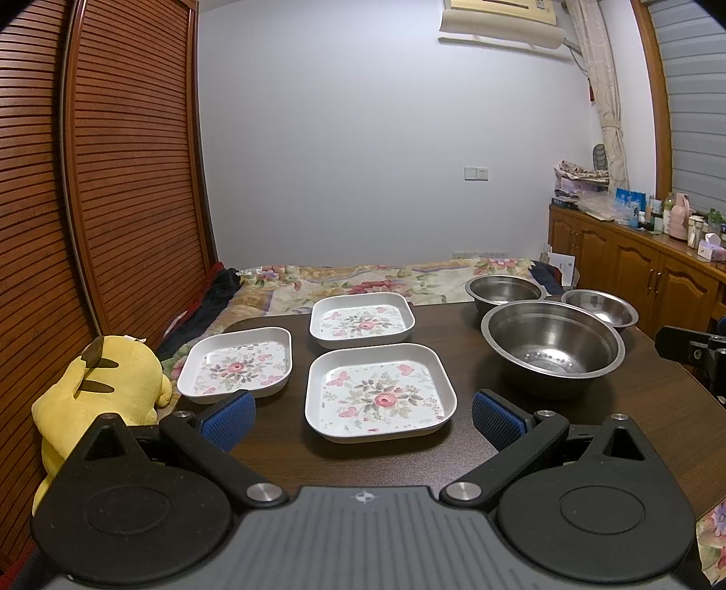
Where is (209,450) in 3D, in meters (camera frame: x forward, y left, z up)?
(0.073, 0.040, -0.034)

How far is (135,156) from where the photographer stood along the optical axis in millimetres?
800

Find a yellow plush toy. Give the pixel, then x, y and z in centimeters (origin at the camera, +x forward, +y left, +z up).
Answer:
(100, 390), at (54.1, 57.2, -16.4)

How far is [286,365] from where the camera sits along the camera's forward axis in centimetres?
42.2

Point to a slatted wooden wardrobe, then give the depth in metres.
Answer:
[91,182], 0.618 metres

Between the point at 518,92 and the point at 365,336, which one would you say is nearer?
the point at 365,336

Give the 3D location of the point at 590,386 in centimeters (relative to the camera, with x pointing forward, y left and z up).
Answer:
(33.7, -26.9, -8.7)

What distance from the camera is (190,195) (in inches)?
47.30

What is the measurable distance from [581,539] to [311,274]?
158.4 cm

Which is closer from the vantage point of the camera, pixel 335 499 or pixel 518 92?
pixel 335 499

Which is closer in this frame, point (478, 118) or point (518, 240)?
point (478, 118)

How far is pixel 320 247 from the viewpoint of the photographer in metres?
2.342

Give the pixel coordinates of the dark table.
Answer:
[613, 409]

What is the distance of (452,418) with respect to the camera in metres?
0.323

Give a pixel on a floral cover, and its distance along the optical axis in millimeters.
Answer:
(363,277), 1533 millimeters

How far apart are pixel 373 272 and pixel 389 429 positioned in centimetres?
132.2

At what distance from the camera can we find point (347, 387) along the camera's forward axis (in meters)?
0.376

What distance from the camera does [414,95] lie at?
189.7 cm

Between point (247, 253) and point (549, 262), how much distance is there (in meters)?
2.169

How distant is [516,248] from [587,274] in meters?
0.655

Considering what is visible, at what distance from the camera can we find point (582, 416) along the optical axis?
29.6cm
